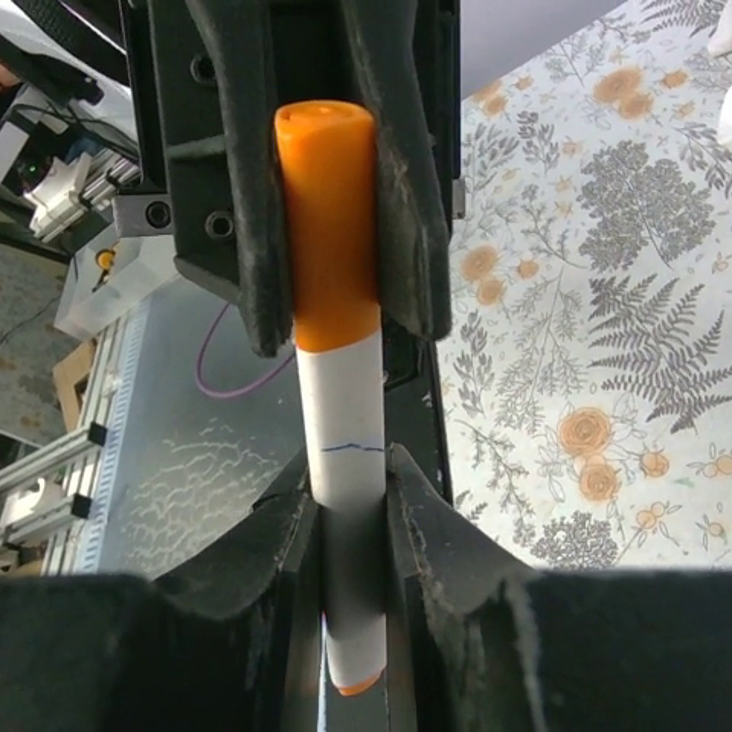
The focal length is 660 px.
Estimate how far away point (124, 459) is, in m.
0.850
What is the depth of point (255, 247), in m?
0.073
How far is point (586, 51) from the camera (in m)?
0.688
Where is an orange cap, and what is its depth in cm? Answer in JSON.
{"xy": [324, 130], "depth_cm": 7.5}
